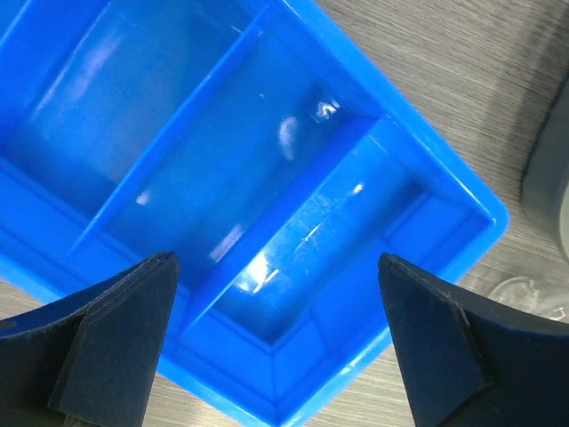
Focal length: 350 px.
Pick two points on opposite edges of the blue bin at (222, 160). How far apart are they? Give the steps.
Physical size ~ 18.9 cm
Opposite edges: (66, 294), (343, 32)
Size in pixels = sqrt((343 - 66)**2 + (294 - 32)**2) = 381 px
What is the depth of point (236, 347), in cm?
25.2
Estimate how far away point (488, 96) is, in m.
0.253
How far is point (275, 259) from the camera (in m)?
0.272
